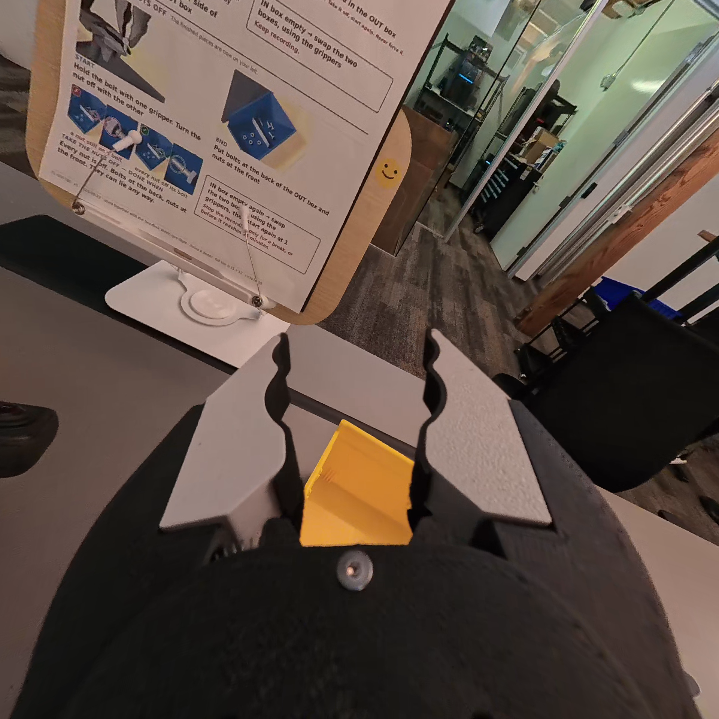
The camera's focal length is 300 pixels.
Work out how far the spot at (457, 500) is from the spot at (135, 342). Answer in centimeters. 44.5 cm
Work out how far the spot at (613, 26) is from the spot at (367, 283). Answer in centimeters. 511.0 cm
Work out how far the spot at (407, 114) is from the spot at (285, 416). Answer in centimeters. 246.4 cm
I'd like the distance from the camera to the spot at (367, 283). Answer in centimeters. 221.5 cm
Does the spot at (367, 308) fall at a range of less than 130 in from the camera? Yes
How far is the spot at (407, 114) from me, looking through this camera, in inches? 81.8 in
